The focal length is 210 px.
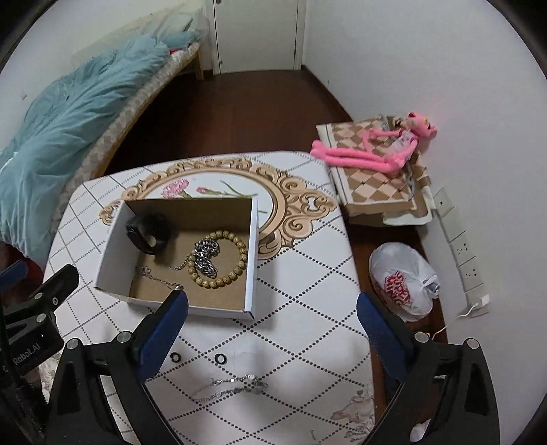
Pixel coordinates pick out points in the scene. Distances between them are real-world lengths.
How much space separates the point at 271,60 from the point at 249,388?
2445 millimetres

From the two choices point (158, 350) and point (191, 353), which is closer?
point (158, 350)

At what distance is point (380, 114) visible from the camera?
0.803 meters

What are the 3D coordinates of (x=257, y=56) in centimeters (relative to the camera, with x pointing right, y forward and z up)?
(-14.7, 159.5, 179.9)

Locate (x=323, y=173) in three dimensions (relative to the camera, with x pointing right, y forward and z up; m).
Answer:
(0.088, 0.339, 0.100)

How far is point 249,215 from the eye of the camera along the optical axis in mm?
247

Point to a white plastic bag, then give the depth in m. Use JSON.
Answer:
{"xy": [403, 281], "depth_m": 0.507}

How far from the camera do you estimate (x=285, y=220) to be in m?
0.291

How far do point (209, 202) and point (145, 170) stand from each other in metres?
0.228

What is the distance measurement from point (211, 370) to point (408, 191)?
74.8cm

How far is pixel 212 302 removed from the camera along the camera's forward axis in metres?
0.231

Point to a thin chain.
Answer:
(156, 278)

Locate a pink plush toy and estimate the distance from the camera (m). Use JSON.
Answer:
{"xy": [379, 151], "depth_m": 0.697}

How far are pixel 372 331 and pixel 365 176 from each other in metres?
0.667

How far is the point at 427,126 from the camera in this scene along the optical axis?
0.496m

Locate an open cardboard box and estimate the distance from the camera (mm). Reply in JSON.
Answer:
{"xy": [113, 253], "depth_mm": 200}

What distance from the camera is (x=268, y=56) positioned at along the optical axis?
5.275 feet

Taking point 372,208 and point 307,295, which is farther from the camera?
point 372,208

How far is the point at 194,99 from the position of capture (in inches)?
55.04

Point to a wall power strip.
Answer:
(465, 253)

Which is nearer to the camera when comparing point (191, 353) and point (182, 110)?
point (191, 353)

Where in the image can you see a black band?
[149, 233]

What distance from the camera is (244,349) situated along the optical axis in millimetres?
207
